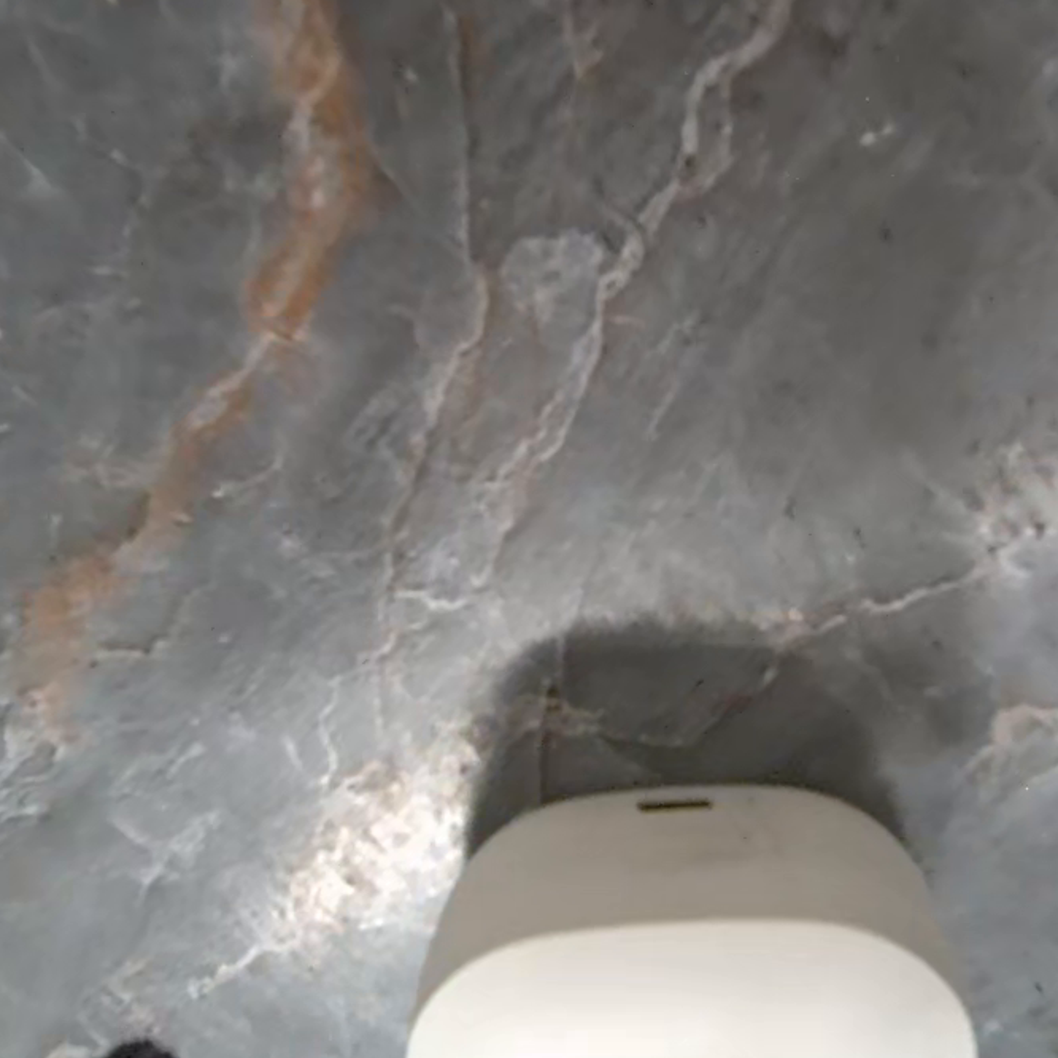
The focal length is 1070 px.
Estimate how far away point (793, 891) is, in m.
0.107
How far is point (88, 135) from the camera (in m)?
0.099
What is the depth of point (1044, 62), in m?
0.095
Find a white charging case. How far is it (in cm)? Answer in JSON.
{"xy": [690, 1027], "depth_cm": 10.6}
